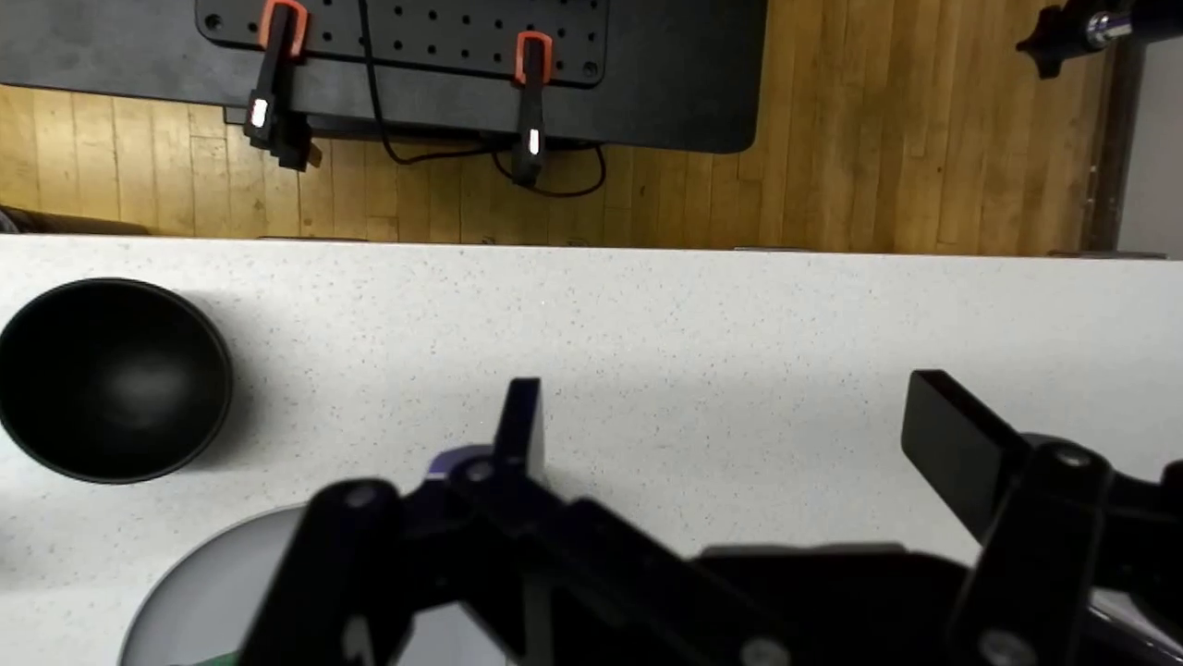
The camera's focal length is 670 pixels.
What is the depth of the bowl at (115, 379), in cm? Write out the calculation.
Real size ≈ 12.1 cm
Edges: (116, 278), (116, 484)
Size in pixels = 484 - 278 = 206 px
Depth = focal length · real size / size in pixels = 670 · 12.1 / 206 = 39.4 cm
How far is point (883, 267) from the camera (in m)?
0.58
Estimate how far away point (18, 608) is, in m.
0.45
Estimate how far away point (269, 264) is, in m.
0.46
